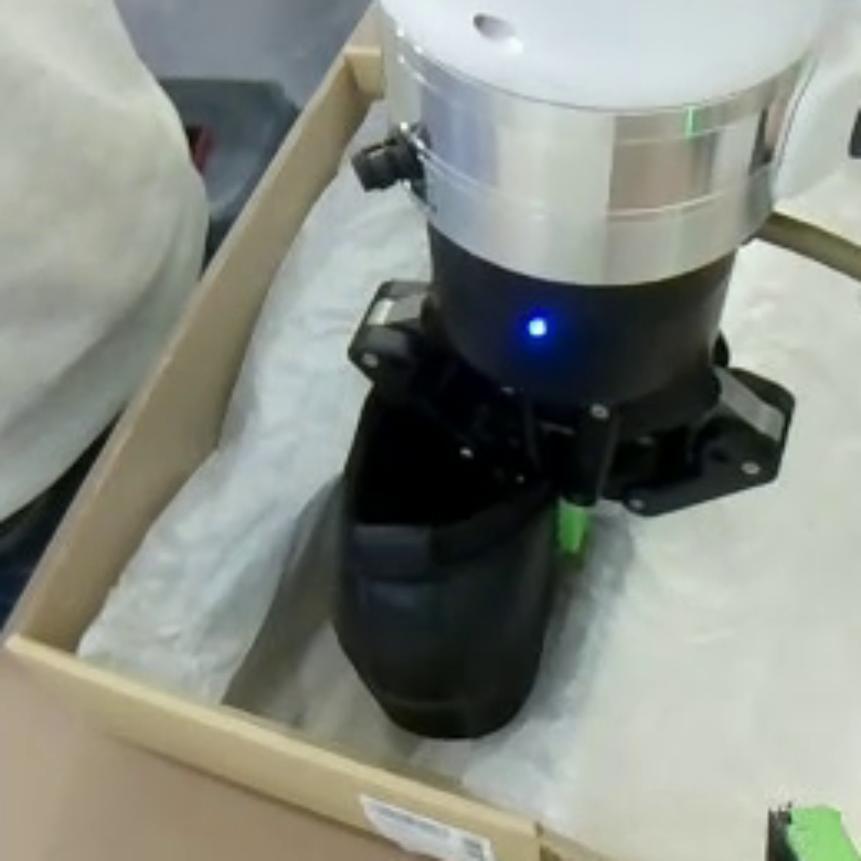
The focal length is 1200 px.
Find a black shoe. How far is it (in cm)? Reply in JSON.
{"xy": [442, 541], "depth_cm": 35.0}
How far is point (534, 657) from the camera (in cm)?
40.3
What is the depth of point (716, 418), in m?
0.321
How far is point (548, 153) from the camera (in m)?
0.211
